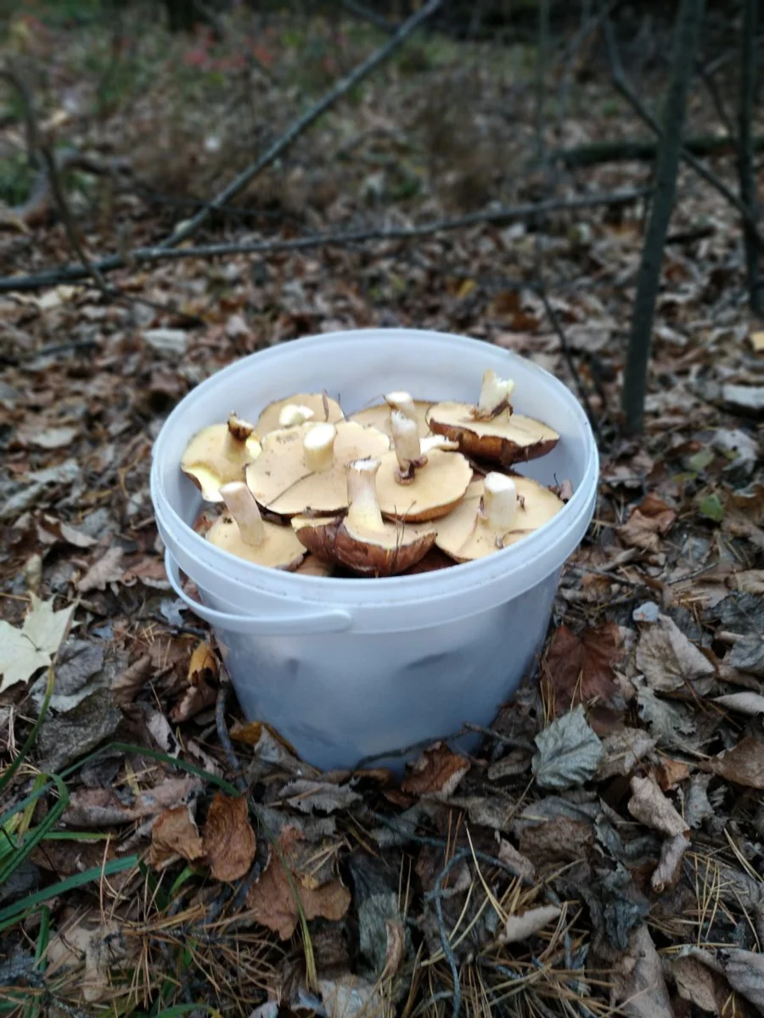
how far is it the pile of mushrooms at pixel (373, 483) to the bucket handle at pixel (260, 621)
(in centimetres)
around 11 centimeters
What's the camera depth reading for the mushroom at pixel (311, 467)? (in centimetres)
around 58 centimeters
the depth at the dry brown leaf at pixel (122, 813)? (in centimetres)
around 55 centimeters
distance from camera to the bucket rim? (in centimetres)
around 47 centimeters
